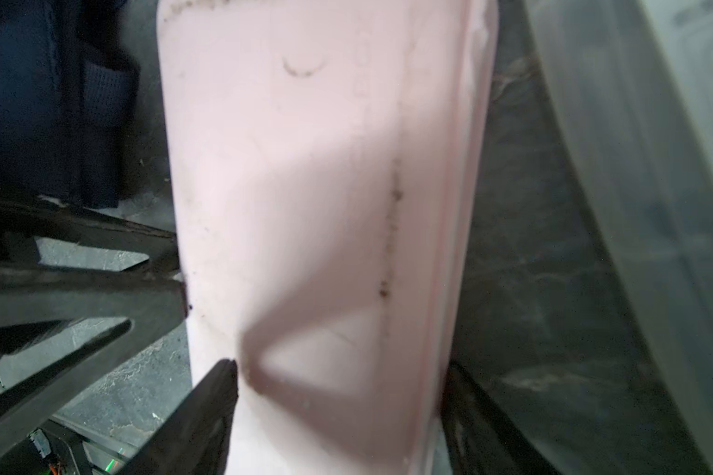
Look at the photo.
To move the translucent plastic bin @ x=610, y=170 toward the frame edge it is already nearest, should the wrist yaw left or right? left
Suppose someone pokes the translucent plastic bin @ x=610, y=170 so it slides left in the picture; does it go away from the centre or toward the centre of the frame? toward the centre
